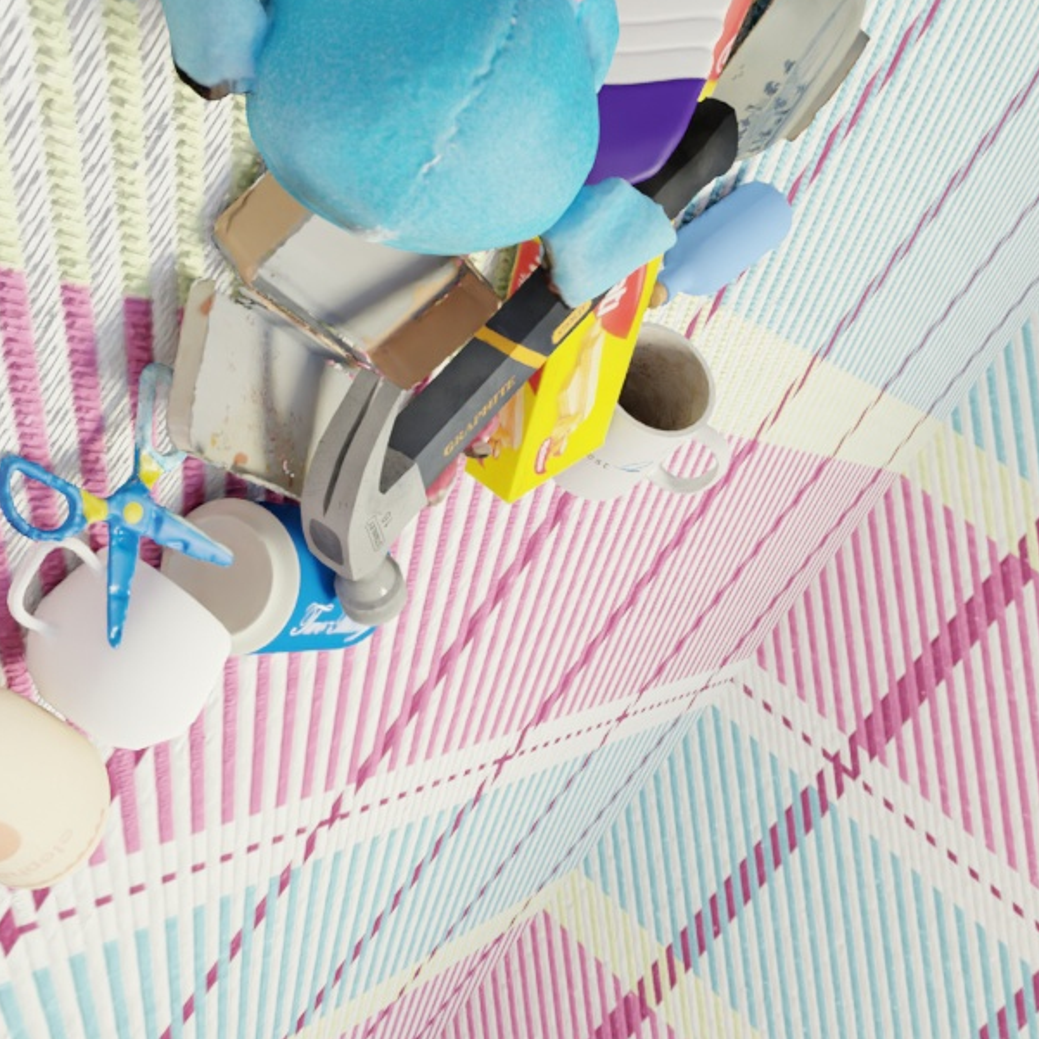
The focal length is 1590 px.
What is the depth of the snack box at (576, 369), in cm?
91.4
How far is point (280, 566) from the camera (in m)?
0.804
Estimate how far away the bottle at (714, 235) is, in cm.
105.4
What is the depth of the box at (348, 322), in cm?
72.9
